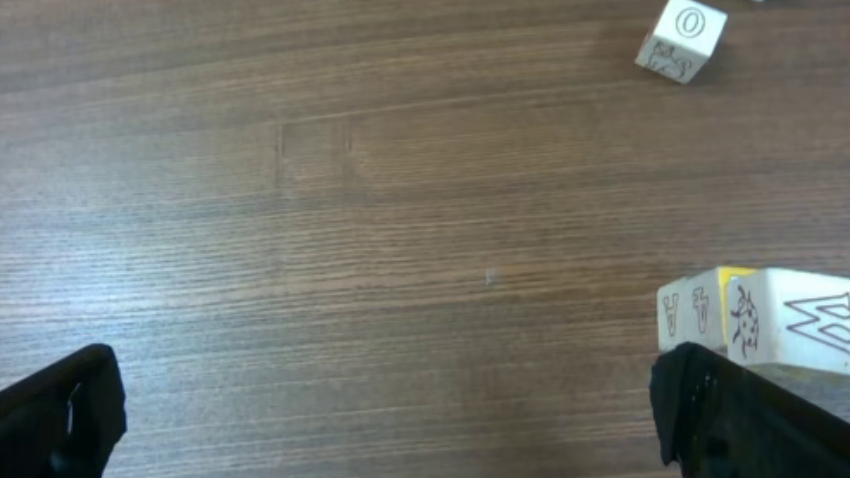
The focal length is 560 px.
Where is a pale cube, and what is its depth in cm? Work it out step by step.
Position in the image: (678, 47)
Endpoints: (665, 76), (698, 2)
Apparent size = sqrt((698 - 665)**2 + (76 - 2)**2) = 81 px
Real size ~ 4.0 cm
Distance = focal length * real size / apparent size = 560 * 4.0 / 81 = 27.7 cm
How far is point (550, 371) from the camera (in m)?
0.256
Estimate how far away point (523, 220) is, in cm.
28.3
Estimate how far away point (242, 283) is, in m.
0.276
